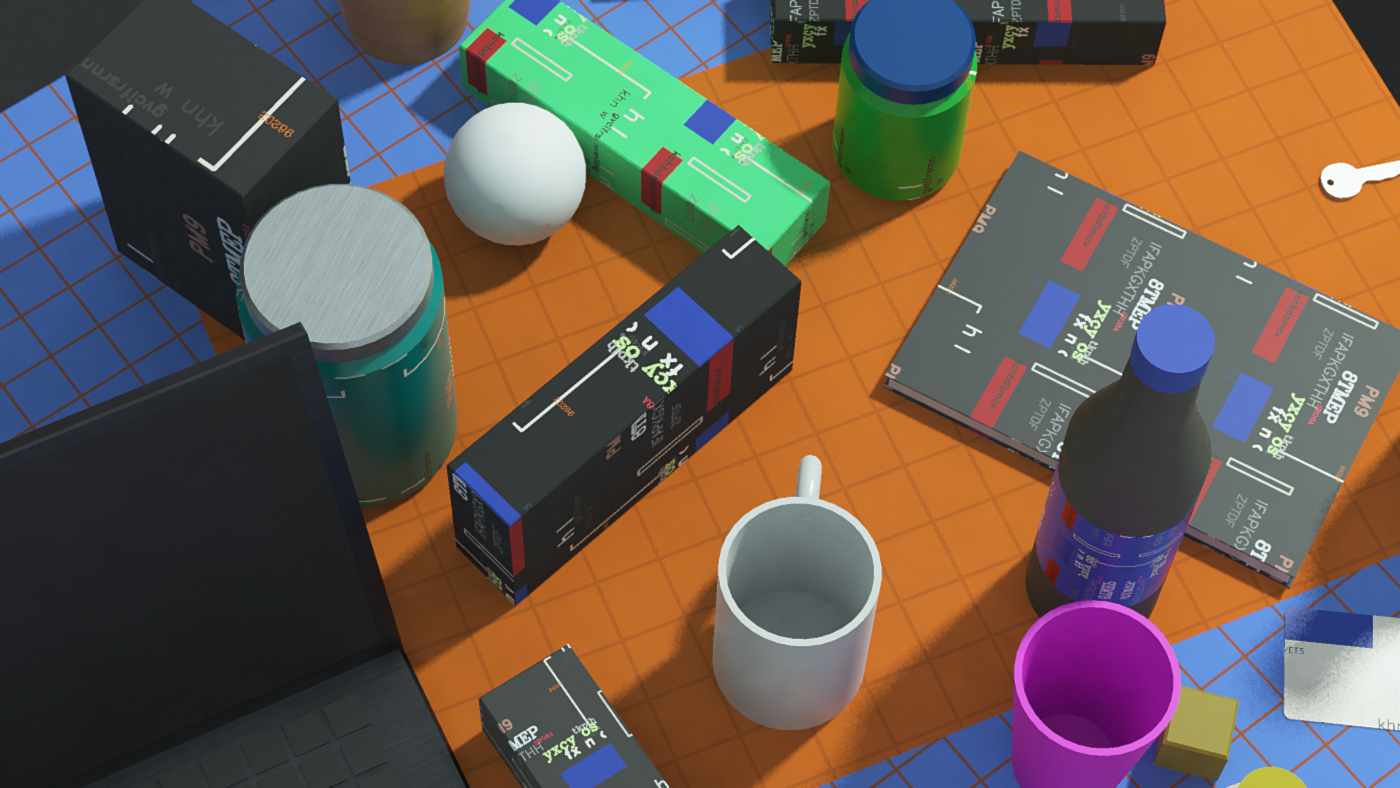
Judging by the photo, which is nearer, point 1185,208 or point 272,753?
point 272,753

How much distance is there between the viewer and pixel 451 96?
4.752 ft

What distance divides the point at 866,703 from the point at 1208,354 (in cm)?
26.3

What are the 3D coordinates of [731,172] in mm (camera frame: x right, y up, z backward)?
(15, 104, -1387)

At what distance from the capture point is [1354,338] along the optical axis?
1.383 meters

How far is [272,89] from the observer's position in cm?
126.9

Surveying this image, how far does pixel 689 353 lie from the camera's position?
128.8 centimetres

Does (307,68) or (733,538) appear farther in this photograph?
(307,68)

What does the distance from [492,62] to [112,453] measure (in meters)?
0.339

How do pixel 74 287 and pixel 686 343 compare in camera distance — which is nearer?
pixel 686 343

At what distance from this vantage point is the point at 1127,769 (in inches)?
48.57

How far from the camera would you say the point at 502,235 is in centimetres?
137.5

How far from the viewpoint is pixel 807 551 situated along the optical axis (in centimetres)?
128.6

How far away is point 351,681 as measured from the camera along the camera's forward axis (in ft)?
4.240

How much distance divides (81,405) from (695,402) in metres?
0.289

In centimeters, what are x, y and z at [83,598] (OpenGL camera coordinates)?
(-25.0, -8.3, -120.0)

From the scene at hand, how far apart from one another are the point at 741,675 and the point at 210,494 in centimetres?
24.1

